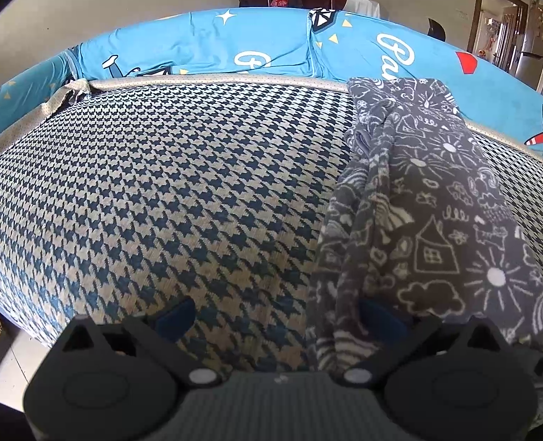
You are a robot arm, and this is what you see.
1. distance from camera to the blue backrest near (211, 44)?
18.6in
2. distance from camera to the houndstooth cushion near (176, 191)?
9.8in
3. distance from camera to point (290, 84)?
18.4in
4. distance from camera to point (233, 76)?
19.0in
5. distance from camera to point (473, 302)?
4.9in
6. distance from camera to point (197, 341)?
5.9in
